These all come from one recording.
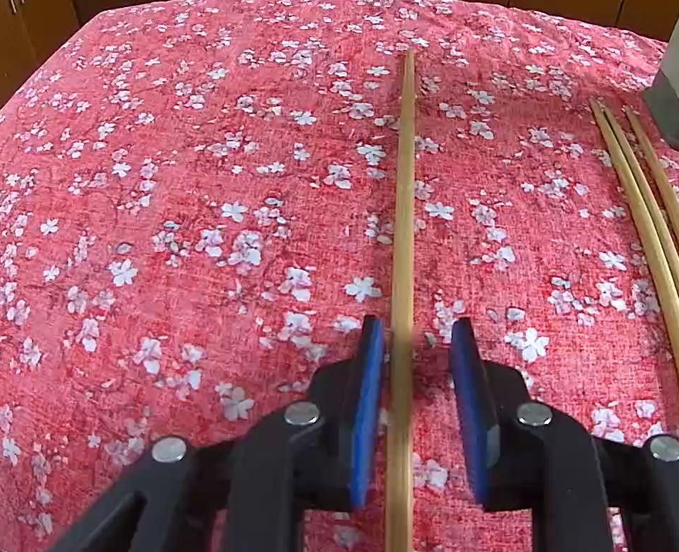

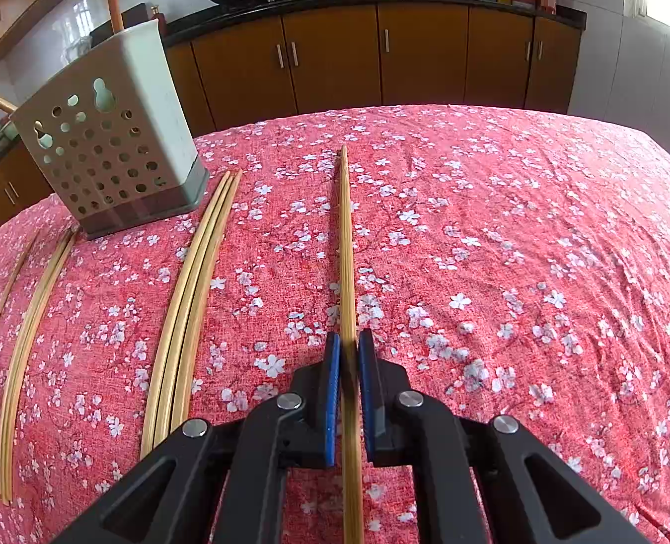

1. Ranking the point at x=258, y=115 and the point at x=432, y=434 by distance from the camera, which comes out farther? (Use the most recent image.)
the point at x=258, y=115
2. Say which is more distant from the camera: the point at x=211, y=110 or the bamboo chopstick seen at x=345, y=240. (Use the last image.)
the point at x=211, y=110
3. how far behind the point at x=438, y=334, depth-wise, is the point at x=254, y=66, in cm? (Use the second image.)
88.1 centimeters
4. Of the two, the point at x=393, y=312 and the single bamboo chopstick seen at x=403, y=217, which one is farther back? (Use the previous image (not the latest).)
the single bamboo chopstick seen at x=403, y=217
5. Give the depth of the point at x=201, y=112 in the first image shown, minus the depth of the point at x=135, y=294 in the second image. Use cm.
3.7 centimeters
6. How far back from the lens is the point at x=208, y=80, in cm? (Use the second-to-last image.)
21.6 centimeters
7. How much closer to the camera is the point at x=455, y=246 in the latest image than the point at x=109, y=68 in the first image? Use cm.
7.7 centimeters
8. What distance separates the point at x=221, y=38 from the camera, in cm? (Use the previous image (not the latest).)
24.2 centimeters
